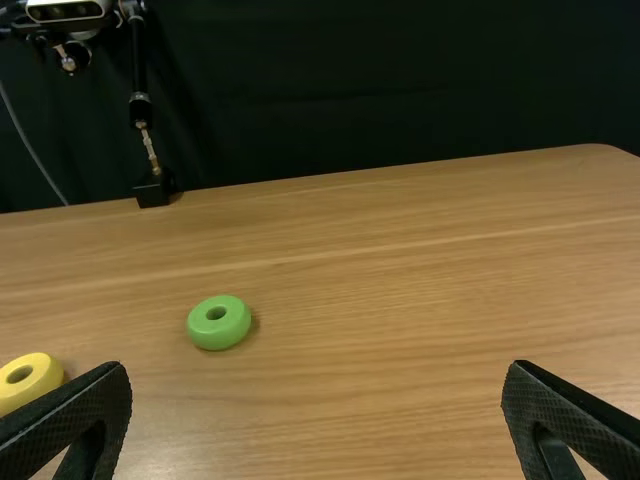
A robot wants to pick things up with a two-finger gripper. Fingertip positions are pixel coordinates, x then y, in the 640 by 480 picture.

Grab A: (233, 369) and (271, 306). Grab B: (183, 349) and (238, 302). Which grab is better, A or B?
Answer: B

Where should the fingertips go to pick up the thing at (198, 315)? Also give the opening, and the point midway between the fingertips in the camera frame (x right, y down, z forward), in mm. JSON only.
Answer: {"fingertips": [[178, 344], [263, 313]], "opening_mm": 75, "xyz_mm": [-78, 74, 332]}

